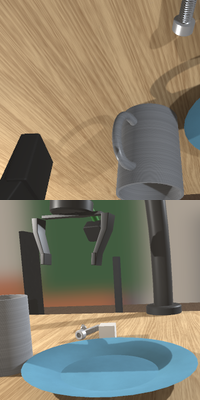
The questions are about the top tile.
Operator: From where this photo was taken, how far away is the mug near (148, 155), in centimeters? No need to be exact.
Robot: 28 cm.
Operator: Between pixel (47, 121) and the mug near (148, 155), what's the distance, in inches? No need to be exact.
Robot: 6 in.
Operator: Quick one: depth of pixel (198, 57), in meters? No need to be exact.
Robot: 0.25 m.
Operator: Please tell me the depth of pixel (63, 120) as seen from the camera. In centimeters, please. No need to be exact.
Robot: 37 cm.
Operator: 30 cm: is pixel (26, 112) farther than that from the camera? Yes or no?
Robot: Yes.
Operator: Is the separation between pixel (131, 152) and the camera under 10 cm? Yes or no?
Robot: No.
